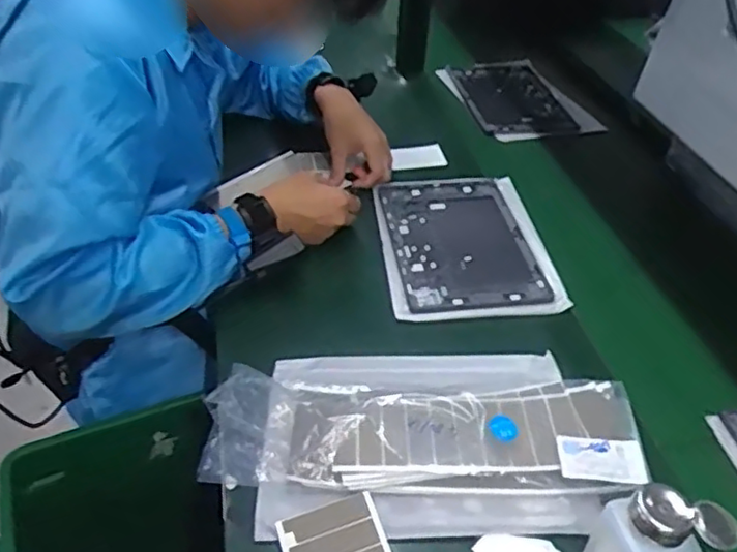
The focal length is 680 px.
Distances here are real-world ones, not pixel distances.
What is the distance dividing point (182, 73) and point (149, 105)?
0.09 meters

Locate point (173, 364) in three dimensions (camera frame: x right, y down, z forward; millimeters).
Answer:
(-254, 115, 879)

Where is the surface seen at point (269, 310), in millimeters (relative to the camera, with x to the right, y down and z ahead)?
(-118, 41, 805)

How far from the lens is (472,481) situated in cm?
57.0

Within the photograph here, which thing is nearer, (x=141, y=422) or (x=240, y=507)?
(x=240, y=507)

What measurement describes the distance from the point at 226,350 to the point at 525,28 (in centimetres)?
119.0

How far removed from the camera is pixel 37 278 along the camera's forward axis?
648mm

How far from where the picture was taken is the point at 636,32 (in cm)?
163.3

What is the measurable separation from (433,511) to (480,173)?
562 mm

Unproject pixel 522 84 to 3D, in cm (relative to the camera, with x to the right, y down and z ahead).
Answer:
(28.2, -35.2, 123.9)

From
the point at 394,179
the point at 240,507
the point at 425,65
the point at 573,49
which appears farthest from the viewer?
the point at 573,49

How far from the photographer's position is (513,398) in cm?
63.5

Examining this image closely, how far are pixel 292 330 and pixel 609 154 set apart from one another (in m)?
0.56

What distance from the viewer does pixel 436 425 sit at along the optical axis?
0.59 metres

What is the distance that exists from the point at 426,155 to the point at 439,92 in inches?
8.40

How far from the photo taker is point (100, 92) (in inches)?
24.76

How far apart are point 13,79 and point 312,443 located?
429 millimetres

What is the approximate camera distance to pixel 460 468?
57.2 cm

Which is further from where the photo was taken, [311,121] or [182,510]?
[311,121]

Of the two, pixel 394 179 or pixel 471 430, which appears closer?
pixel 471 430

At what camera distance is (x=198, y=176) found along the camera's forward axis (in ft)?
2.71

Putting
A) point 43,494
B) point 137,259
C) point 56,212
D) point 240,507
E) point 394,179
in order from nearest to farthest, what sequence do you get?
point 240,507
point 56,212
point 137,259
point 43,494
point 394,179

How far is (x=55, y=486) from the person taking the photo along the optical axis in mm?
827
